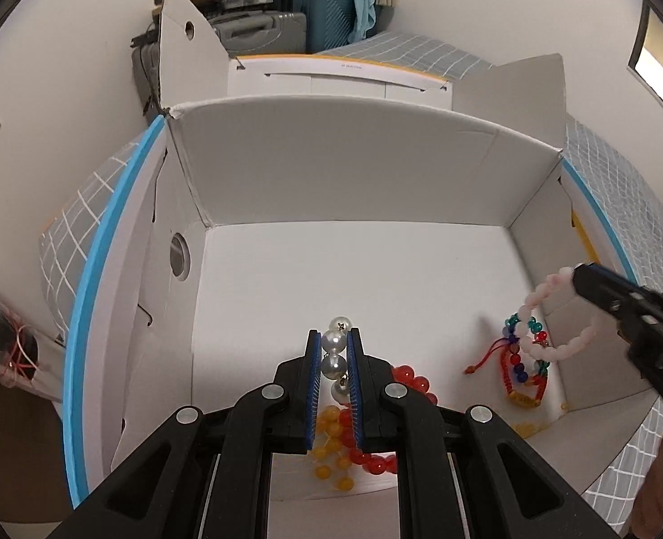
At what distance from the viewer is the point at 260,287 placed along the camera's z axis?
208 millimetres

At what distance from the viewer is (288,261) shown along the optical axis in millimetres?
222

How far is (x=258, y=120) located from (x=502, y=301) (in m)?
0.252

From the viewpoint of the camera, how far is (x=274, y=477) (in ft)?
0.464

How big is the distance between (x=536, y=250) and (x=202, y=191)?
1.056ft

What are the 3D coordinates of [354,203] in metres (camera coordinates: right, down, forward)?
(0.020, -0.056, 0.229)

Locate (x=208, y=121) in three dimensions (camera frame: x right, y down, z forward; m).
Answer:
(-0.078, -0.094, 0.144)

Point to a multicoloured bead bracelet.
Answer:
(525,352)

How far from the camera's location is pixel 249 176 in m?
0.191

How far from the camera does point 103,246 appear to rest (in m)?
0.083

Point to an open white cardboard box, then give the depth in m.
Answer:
[334,271], 0.221 m

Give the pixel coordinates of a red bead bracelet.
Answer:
[408,378]

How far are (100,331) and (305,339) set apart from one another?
0.138 meters

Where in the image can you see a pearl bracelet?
(335, 354)

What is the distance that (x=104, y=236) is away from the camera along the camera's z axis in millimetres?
84

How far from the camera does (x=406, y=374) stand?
0.174 m

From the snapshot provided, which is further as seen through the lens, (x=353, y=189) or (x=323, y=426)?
(x=353, y=189)

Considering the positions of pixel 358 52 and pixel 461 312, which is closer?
pixel 461 312

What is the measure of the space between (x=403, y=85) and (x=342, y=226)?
0.277 meters

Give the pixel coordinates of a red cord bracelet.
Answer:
(522, 394)

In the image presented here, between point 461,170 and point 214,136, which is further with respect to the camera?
point 461,170

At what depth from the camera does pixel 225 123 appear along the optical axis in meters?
0.148

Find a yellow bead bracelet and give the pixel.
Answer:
(329, 469)
